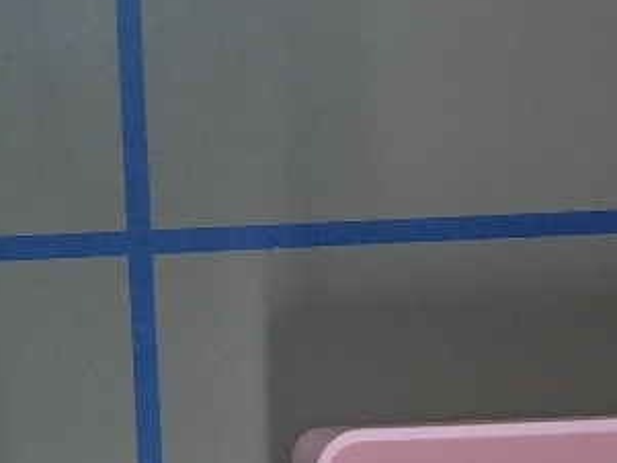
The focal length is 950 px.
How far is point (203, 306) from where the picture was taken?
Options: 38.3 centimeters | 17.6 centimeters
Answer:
38.3 centimeters
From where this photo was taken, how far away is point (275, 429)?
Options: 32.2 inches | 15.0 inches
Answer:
15.0 inches
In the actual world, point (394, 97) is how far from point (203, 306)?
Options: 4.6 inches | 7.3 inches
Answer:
4.6 inches
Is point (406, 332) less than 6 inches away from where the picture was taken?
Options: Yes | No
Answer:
No
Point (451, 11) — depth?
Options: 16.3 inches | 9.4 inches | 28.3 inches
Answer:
16.3 inches
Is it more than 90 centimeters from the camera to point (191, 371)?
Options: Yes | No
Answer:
No
